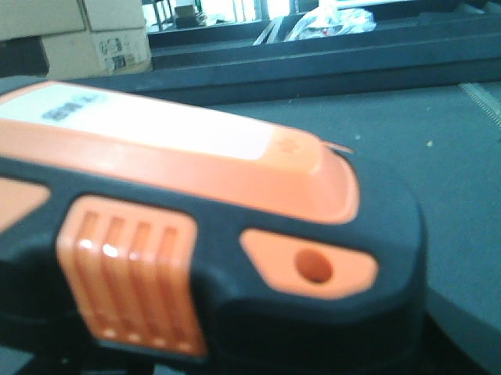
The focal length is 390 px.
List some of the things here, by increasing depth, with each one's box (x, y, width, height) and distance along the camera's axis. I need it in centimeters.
1. cardboard box: [0, 0, 85, 41]; 75.4 cm
2. cardboard box: [42, 27, 110, 52]; 77.5 cm
3. cardboard box: [82, 0, 64, 31]; 78.6 cm
4. clear plastic bag: [286, 1, 91, 40]; 134.6 cm

